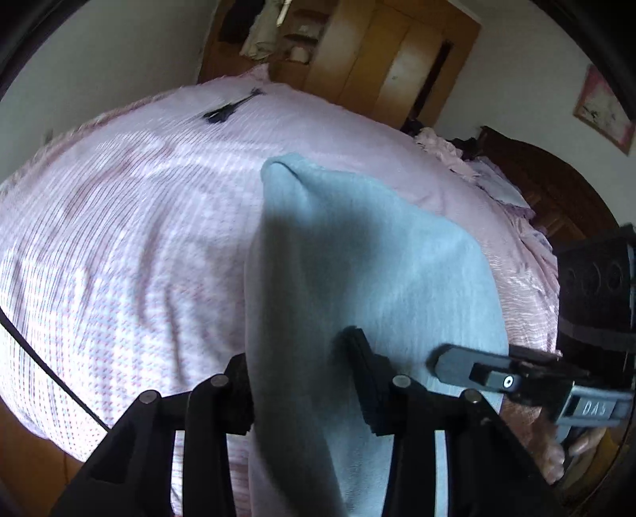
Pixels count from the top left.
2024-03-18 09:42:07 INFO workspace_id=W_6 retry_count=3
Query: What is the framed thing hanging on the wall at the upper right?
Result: A framed picture
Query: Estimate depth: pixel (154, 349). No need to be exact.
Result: Around 158 millimetres
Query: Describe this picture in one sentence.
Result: A black gripper holds a piece of light blue fabric over a bed with a pink and white checked cover, with wooden furniture in the background.
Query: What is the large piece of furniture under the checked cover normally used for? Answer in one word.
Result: Sleeping
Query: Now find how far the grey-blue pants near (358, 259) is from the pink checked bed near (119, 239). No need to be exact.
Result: Around 217 millimetres
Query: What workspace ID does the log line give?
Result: W_6
